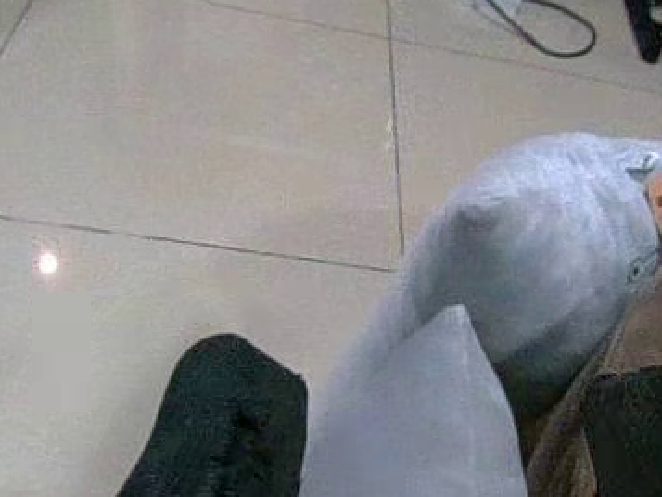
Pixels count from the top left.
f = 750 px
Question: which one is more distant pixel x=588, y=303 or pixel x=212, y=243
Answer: Pixel x=212, y=243, I'd say.

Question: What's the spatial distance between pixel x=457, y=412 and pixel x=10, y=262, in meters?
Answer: Roughly 0.668 m.

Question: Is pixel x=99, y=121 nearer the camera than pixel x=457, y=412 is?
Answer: no

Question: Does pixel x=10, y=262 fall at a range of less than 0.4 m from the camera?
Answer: no

